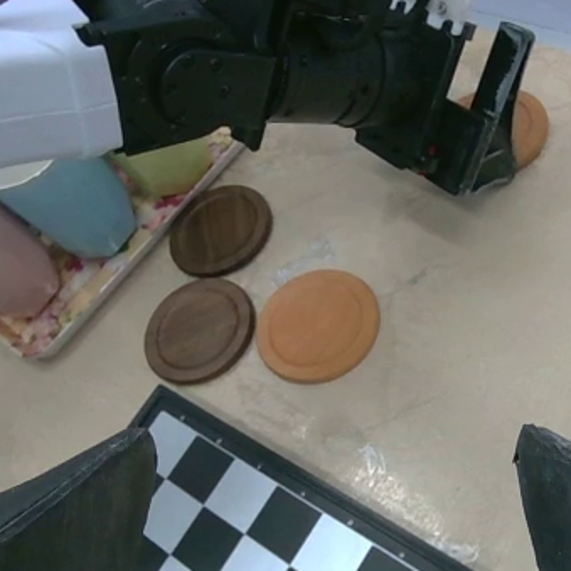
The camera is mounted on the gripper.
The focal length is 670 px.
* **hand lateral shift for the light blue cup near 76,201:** left 20 centimeters
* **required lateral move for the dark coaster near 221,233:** left
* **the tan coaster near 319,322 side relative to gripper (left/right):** left
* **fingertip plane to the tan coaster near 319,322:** 24 centimeters
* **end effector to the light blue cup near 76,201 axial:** 33 centimeters
